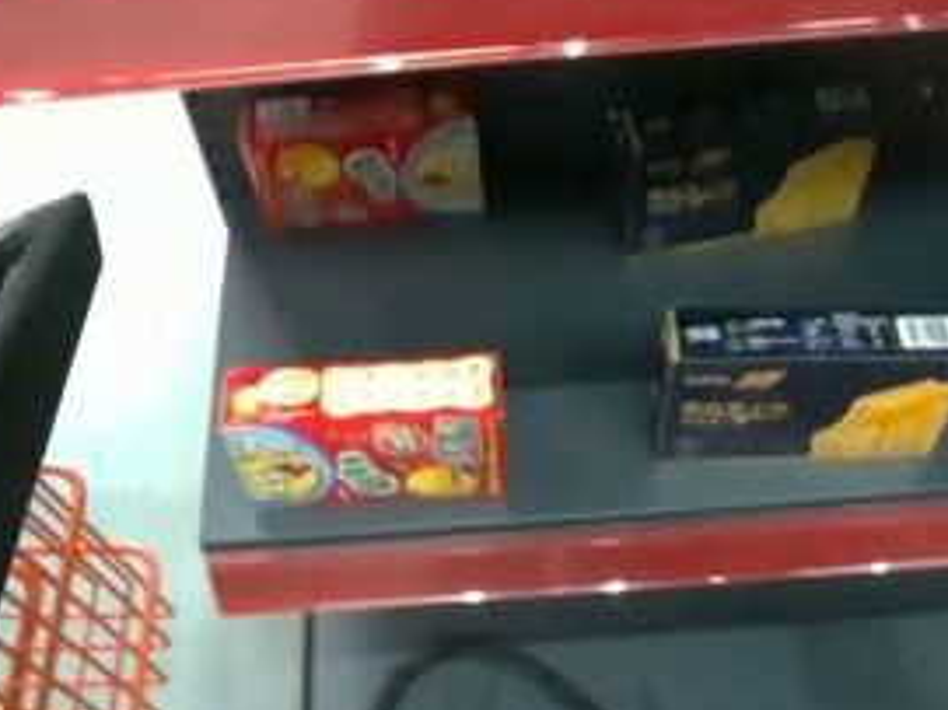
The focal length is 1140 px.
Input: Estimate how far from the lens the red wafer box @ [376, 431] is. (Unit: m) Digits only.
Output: 0.644
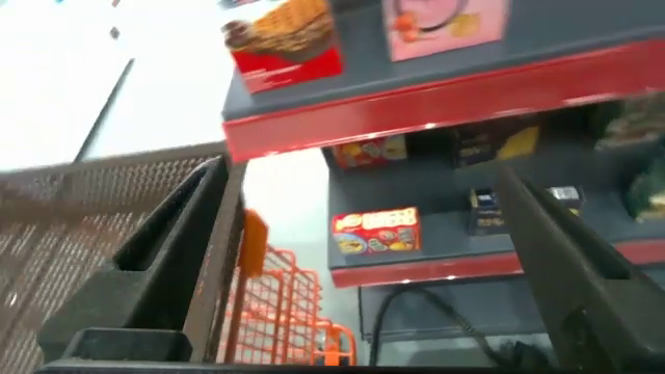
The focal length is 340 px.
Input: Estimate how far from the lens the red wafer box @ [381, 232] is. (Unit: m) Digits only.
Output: 0.617
